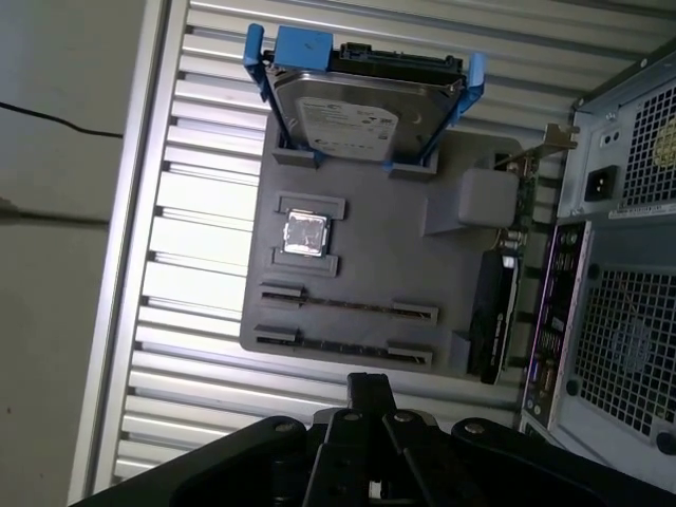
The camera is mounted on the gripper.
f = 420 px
**Determine the 3D coordinates of the processor chip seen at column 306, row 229 in the camera frame, defined as x forward, y left, z up, and express them in centimeters.**
[33.9, 2.6, 2.3]

**From the gripper camera's point of view, where exactly is the hard drive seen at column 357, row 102? Please answer with x, y, z in centimeters using the axes x forward, y left, z up.**
[22.8, -1.0, 8.5]

